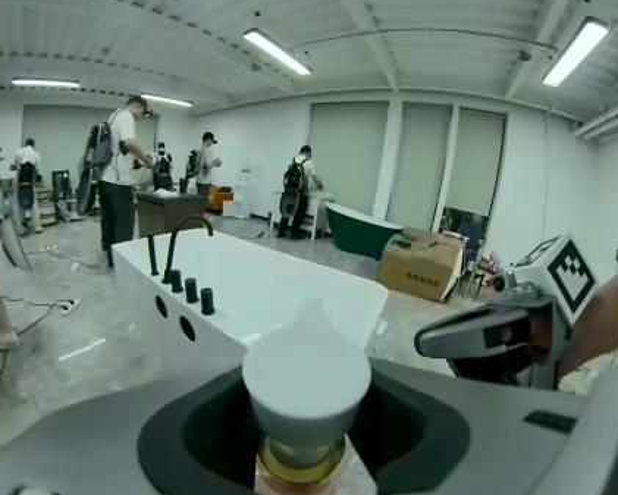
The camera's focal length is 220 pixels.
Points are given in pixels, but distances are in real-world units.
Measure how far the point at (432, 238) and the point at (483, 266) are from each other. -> About 2.7 feet.
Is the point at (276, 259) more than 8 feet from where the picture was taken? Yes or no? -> No.
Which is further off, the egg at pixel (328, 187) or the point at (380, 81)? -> Not in the image.
